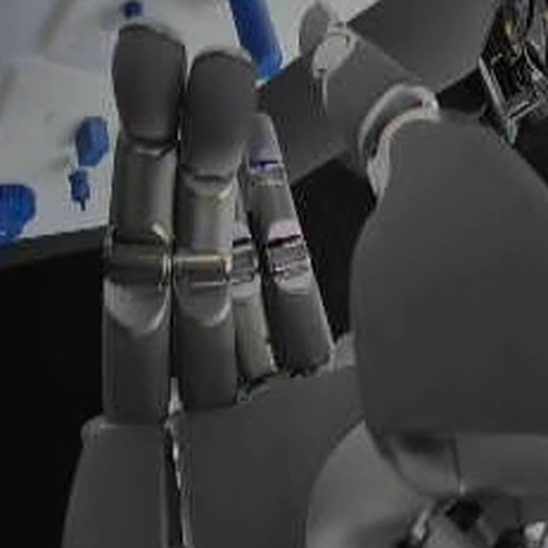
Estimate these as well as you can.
> Distance of the surface at x=274, y=107 from the lens, in cm?
29.9
> Distance of the surface at x=53, y=224 from the lens, in cm?
29.2
> Distance of the surface at x=81, y=77 from the lens, in cm?
14.0
> Distance of the surface at x=88, y=136 from the lens, in cm?
16.6
> Distance of the surface at x=198, y=1 from the lens, in cm?
12.7
